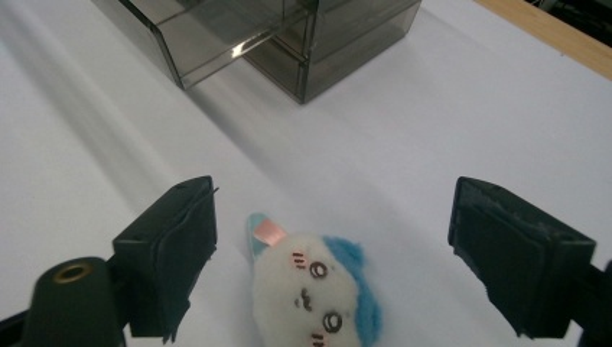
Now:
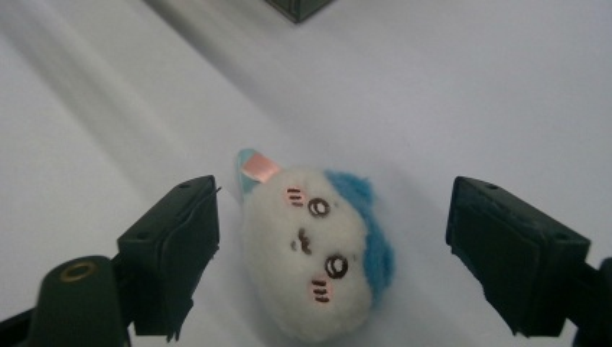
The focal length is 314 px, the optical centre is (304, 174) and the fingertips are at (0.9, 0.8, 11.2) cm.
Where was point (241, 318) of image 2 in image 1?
out of view
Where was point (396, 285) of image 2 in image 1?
[383, 339]
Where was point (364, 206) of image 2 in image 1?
[356, 269]
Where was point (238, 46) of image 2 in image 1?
[251, 122]
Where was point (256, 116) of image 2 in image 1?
[265, 184]
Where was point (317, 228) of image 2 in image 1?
[316, 289]
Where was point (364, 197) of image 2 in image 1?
[356, 261]
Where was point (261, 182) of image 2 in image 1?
[270, 246]
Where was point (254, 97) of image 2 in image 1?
[264, 167]
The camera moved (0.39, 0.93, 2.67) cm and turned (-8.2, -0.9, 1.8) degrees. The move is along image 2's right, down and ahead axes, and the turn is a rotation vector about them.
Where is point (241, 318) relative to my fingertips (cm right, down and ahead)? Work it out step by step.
Same point in image 1: out of view, so can't triangulate
Depth ≈ 12.6 cm
Right of the camera = (x - centre x) × depth / focal length = (241 - 304) × 12.6 / 314 = -2.5 cm
Down from the camera = (y - centre y) × depth / focal length = (318 - 174) × 12.6 / 314 = 5.8 cm
Offset = (right, down, depth) - fingertips = (-2.5, 5.8, 12.6) - (0.9, 0.8, 11.2) = (-3.4, 5.0, 1.4) cm
Between the fingers? no
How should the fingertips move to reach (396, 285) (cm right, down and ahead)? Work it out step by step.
Same point in image 1: (383, 339)
Lens distortion: small
Corrected for the turn = (383, 339) rotated by (8.2, 0.9, -1.8) degrees = (388, 283)
Shift in x = 388 - 396 = -8 px, too small to triangulate
Depth ≈ 13.6 cm
Right of the camera = (x - centre x) × depth / focal length = (396 - 304) × 13.6 / 314 = 4.0 cm
Down from the camera = (y - centre y) × depth / focal length = (285 - 174) × 13.6 / 314 = 4.8 cm
Offset = (right, down, depth) - fingertips = (4.0, 4.8, 13.6) - (0.9, 0.8, 11.2) = (3.1, 4.0, 2.4) cm
Between the fingers? no
